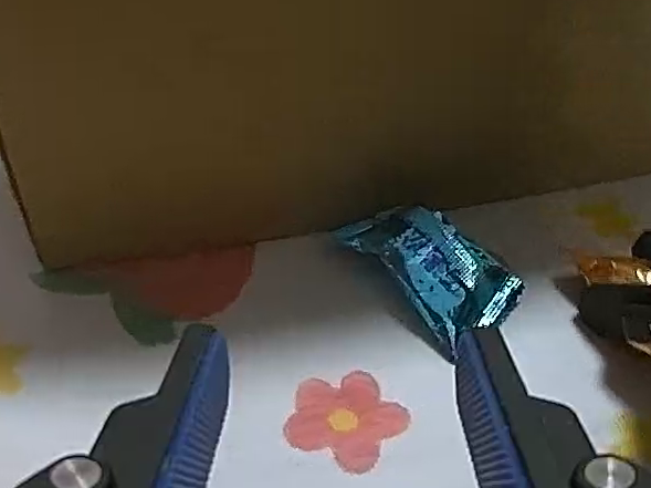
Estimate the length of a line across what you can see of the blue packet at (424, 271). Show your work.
Physical size ≈ 3.0 cm
Edges: (397, 297), (465, 234)
Apparent size = √((465 - 397)² + (297 - 234)²) = 93 px
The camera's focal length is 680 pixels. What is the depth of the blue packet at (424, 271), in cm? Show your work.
Depth = focal length · physical size / apparent size = 680 · 3.0 / 93 = 21.9 cm
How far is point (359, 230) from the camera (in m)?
0.23
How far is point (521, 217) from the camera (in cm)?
25.7
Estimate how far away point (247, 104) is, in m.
0.20
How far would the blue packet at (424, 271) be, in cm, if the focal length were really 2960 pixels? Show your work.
Depth = focal length · physical size / apparent size = 2960 · 3.0 / 93 = 95.5 cm
